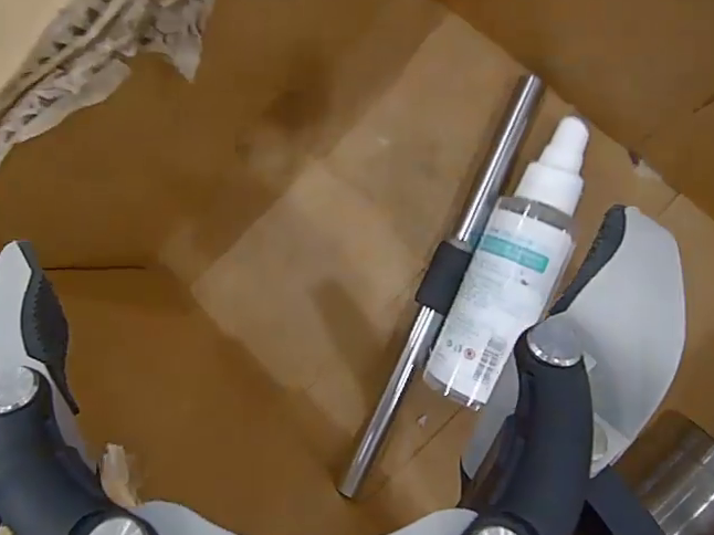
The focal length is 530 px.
<question>If every pixel's x is replaced by the image width minus x, which side of the metal cylinder located at 703,495 does the bottle located at 526,244 land on, right or left?</question>
<answer>Right</answer>
<question>Which way, rightward or leftward in the camera's view, must the metal cylinder located at 703,495 be slid to knock into the bottle located at 526,244?</question>
<answer>Leftward</answer>
